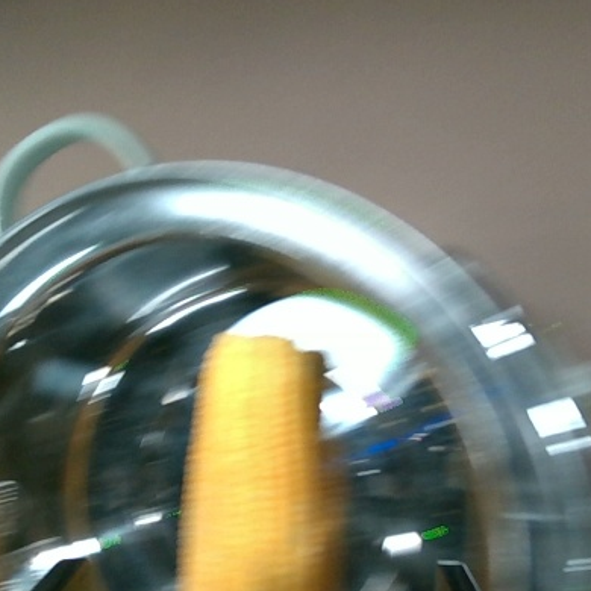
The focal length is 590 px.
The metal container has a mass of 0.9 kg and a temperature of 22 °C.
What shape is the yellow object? It is long and roughly cylindrical, like a corn cob.
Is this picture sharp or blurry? Blurry, as if from motion
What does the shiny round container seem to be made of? It seems to be made of polished metal, like stainless steel.
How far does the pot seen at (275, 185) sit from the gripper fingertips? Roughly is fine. approx. 12 centimeters
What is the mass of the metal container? 0.9 kg
